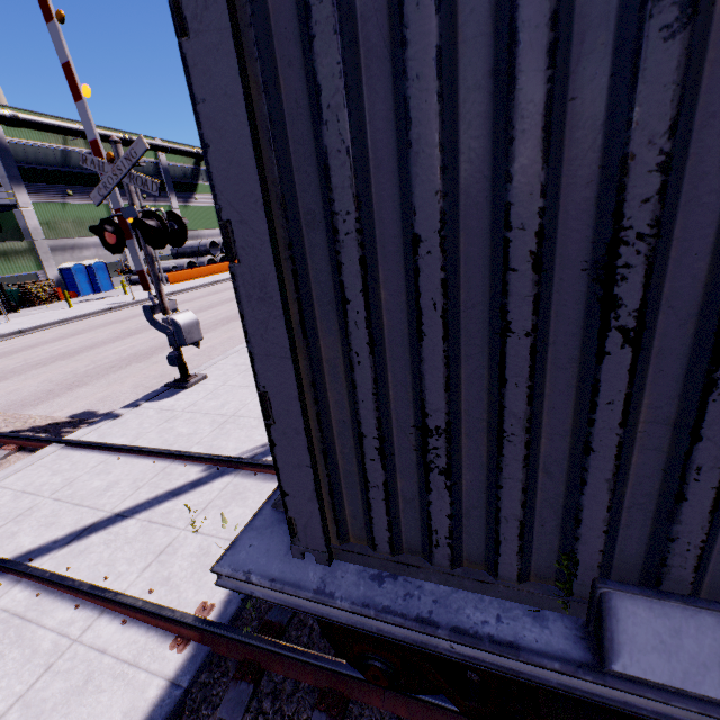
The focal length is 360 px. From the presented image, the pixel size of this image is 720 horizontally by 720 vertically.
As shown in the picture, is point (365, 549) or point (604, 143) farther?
point (365, 549)

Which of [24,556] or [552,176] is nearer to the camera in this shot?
[552,176]

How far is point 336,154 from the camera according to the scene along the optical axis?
1.17 m

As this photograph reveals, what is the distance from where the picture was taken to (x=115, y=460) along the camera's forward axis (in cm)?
580

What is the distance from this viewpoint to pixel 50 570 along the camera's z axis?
3.71 m

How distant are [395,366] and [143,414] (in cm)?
755

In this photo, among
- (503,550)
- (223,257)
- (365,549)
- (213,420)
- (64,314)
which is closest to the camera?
(503,550)

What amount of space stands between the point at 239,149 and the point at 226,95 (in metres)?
0.16

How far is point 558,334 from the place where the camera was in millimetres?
1168

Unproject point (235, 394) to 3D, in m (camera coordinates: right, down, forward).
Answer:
(-2.69, 0.74, 7.79)

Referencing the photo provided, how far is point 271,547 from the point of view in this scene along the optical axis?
201 centimetres

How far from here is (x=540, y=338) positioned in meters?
1.17

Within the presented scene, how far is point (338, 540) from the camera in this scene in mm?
1838

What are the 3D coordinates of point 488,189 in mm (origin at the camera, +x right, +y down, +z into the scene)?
(389, -515, 1087)

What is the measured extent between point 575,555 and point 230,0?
88.2 inches

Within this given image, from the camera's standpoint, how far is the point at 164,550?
13.0ft

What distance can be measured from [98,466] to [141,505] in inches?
64.4

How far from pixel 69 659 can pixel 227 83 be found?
4334 mm

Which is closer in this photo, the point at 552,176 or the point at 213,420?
the point at 552,176

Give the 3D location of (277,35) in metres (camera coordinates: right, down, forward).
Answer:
(-0.26, -1.02, 1.13)

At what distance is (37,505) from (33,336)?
17.7 m

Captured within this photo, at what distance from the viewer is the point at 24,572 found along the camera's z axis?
375cm

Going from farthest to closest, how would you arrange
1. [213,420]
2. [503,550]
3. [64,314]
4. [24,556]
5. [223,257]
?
[223,257], [64,314], [213,420], [24,556], [503,550]
